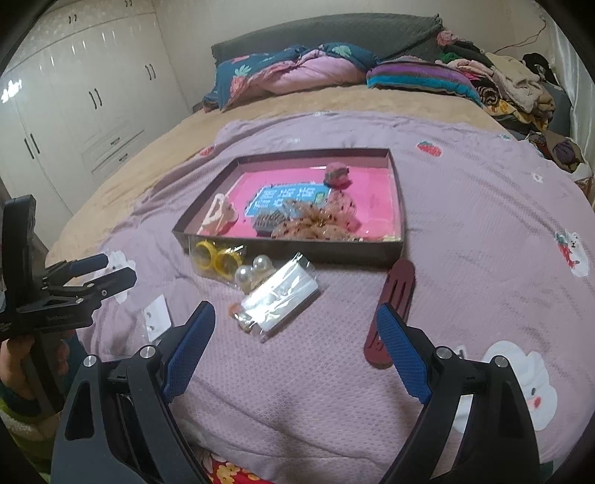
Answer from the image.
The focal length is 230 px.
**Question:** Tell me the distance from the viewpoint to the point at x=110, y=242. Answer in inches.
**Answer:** Close to 15 inches.

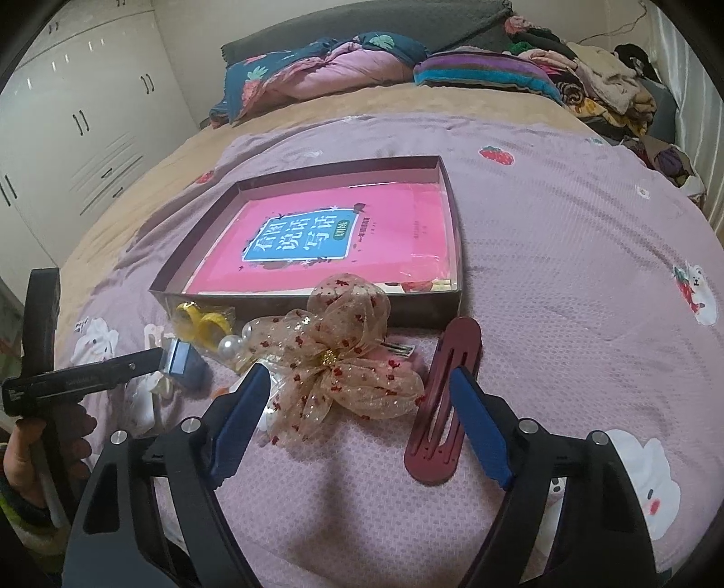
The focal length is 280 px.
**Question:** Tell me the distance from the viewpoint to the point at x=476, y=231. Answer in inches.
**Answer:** Close to 10 inches.

